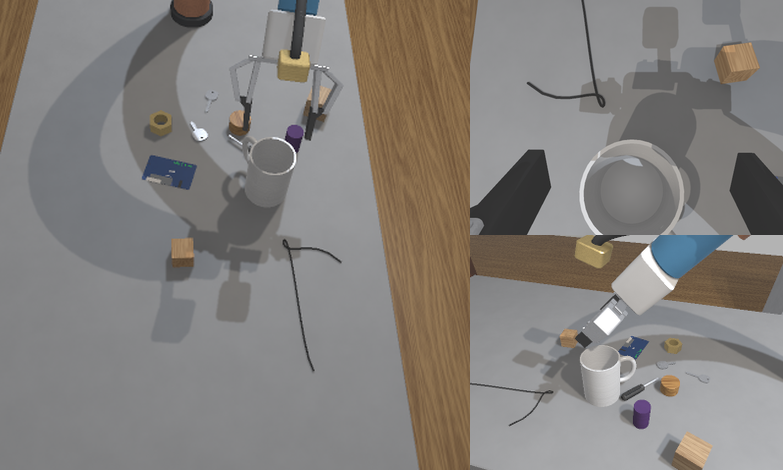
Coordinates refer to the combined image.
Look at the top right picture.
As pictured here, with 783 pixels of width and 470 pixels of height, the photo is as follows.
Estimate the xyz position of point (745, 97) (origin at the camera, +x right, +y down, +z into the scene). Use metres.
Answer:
(0.150, -0.025, 0.287)

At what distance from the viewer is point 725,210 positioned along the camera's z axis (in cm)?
25.0

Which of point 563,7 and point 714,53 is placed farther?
point 563,7

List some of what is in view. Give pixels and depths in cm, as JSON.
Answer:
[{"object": "cube", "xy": [736, 63], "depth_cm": 26.3}, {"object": "mug", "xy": [631, 190], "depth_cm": 25.5}]

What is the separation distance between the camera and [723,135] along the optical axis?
0.274 meters

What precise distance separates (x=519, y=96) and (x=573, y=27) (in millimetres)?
117

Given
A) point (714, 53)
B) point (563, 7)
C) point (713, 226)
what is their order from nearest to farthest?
point (713, 226), point (714, 53), point (563, 7)

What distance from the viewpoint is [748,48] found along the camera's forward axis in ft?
0.880

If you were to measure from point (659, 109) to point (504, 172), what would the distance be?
0.192 m

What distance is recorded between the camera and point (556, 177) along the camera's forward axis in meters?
0.264

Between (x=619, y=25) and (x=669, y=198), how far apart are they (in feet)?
0.770

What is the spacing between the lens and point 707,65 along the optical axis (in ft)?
0.986

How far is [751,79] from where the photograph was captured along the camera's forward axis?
11.57 inches

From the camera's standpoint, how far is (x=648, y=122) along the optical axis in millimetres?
280

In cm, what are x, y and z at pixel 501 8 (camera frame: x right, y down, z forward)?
(-17.4, -15.3, 33.2)

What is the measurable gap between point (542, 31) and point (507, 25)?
0.049 metres

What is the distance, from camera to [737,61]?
0.263m
